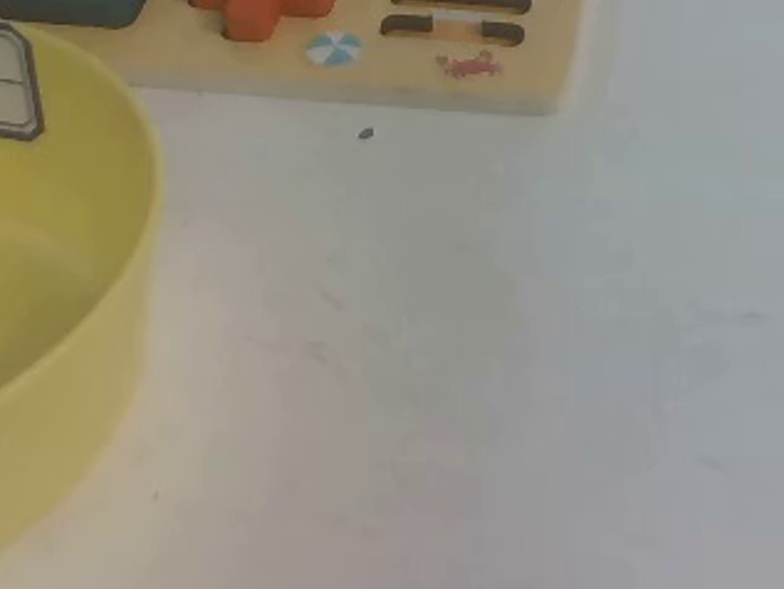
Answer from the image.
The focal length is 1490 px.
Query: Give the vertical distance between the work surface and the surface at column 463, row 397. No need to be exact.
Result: About 0cm
